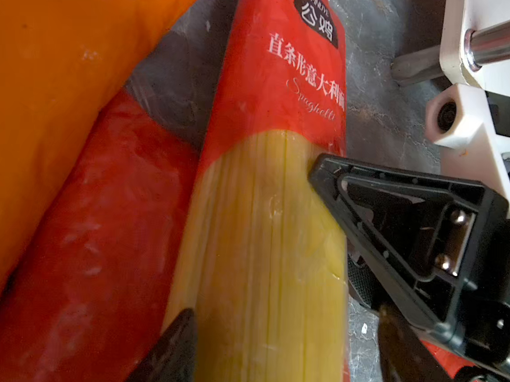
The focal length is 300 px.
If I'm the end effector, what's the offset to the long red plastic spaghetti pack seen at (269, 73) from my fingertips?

For the tool tip to get to the long red plastic spaghetti pack seen at (269, 73), move it 0.3 in to the left, 2.3 in up and 2.8 in forward.

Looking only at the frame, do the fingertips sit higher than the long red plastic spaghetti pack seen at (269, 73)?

No.

